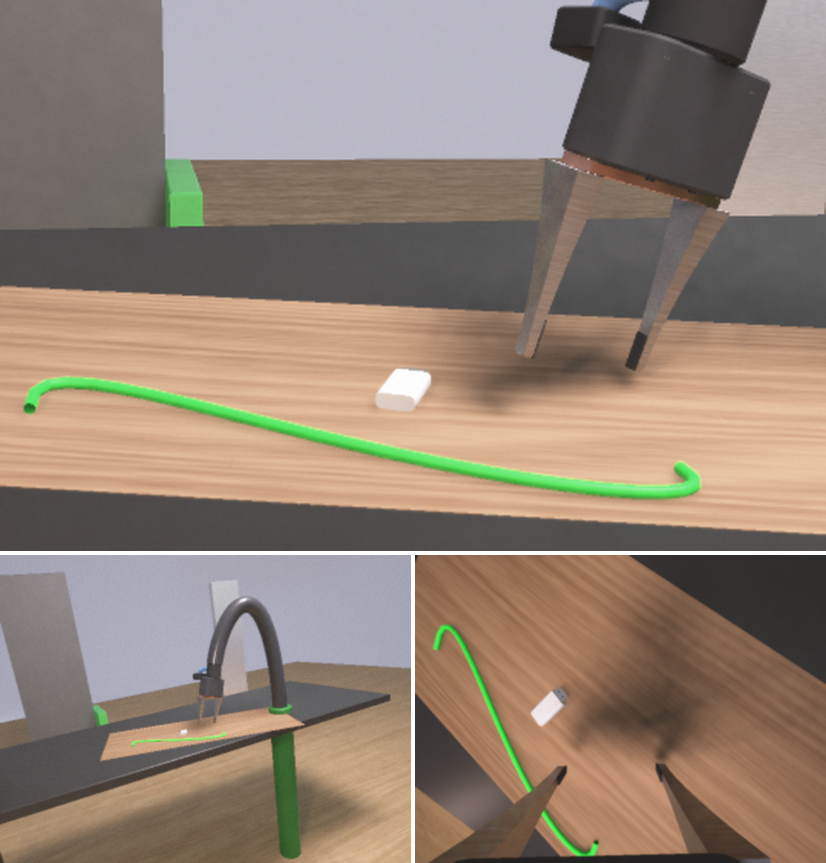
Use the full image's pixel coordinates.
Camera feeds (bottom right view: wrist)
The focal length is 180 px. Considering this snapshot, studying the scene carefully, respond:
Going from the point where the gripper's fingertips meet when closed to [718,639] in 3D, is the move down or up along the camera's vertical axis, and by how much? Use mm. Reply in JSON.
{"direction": "up", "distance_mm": 108}

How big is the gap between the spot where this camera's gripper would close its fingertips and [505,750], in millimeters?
141

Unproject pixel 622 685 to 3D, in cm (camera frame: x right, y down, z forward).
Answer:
(0.2, -2.2, 17.1)

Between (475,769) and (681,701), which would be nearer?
(681,701)

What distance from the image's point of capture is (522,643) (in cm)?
19.9

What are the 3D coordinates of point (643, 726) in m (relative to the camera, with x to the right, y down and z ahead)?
(0.021, 0.016, 0.168)

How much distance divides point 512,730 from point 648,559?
22.3cm

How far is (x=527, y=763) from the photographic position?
0.677ft

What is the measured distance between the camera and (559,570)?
0.182 metres

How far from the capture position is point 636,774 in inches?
6.80

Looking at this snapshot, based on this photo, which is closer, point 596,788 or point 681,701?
point 681,701

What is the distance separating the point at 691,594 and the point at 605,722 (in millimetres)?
135

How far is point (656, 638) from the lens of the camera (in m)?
0.161

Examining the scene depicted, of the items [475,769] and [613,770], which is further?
[475,769]

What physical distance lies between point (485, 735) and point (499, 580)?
180 mm

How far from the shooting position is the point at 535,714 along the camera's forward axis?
0.620 feet

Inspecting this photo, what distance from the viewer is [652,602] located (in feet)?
0.524

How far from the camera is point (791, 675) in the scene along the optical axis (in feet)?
0.446

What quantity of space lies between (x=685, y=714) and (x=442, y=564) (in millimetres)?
340

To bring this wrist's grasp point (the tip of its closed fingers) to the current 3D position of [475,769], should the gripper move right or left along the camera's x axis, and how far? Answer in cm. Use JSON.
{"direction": "left", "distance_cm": 17.6}

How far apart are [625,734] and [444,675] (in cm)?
25.1

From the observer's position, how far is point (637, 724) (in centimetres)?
17.0

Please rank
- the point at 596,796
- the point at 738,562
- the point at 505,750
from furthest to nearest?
the point at 505,750 > the point at 596,796 > the point at 738,562

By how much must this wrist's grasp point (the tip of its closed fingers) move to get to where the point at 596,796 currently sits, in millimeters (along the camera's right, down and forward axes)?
(-17, 39, 29)

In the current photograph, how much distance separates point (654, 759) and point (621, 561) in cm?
18.4

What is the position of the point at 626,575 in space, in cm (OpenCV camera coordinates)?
(0.5, -12.2, 16.5)

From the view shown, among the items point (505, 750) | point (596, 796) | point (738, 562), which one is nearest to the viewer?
point (738, 562)
